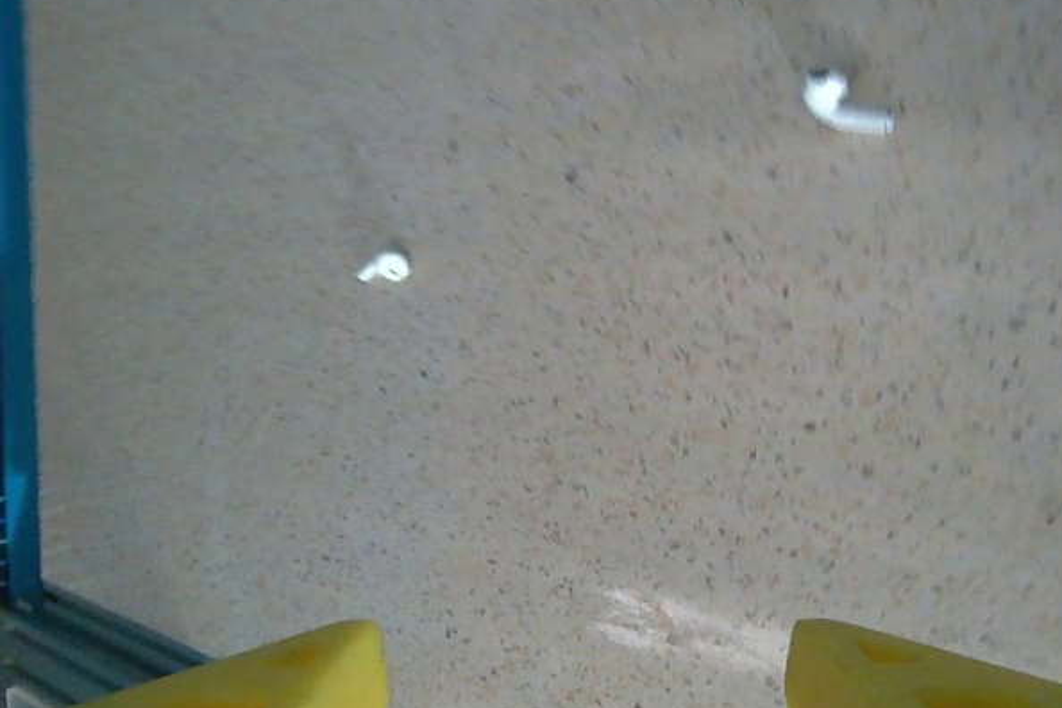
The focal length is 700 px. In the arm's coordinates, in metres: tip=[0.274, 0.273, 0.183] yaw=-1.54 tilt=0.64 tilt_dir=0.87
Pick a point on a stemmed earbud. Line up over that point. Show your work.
Stemmed earbud: at (830, 101)
Spot straight below the gripper: (826, 471)
Gap right in the picture ≈ 0.003 m
Gap up in the picture ≈ 0.124 m
Picture right, in the arm's axes = (cos(yaw), sin(yaw)) = (cos(-1.54), sin(-1.54)) = (0.031, -1.000)
Picture up, in the arm's axes = (-sin(yaw), cos(yaw)) = (1.000, 0.031)
Move = gap right · picture right + gap up · picture up = 0.003 · (0.031, -1.000) + 0.124 · (1.000, 0.031) = (0.124, 0.001) m
Goal = tip + move = (0.274, 0.273) + (0.124, 0.001) = (0.398, 0.274) m
Distance to move = √(0.124² + 0.001²) = 0.124 m
Lined up before moving (within 0.02 m)? 0.124 ≥ 0.02, so no
